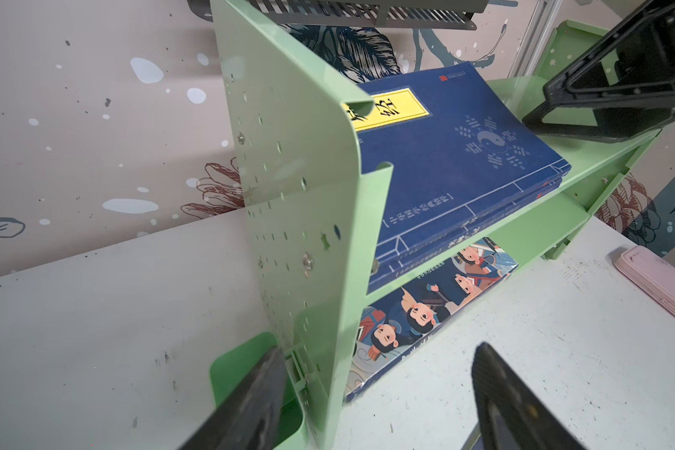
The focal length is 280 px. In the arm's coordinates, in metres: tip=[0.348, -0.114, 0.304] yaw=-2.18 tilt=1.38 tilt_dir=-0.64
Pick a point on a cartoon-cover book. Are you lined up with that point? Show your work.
Cartoon-cover book: at (412, 311)
Where the gripper would land, going straight down: below the picture
Offset right in the picture ≈ 0.056 m
Offset up in the picture ≈ 0.103 m
Picture right, in the arm's axes = (cos(yaw), sin(yaw)) = (cos(-2.18), sin(-2.18)) = (-0.572, -0.820)
Picture up, in the arm's axes = (-sin(yaw), cos(yaw)) = (0.820, -0.572)
Move = offset right × picture right + offset up × picture up = 0.056 × (-0.572, -0.820) + 0.103 × (0.820, -0.572) = (0.052, -0.105) m
Target = tip + move = (0.348, -0.114) + (0.052, -0.105) = (0.400, -0.219) m
Distance to move = √(0.052² + (-0.105)²) = 0.117 m
Lined up (within 0.02 m)? 0.117 ≥ 0.02, so no
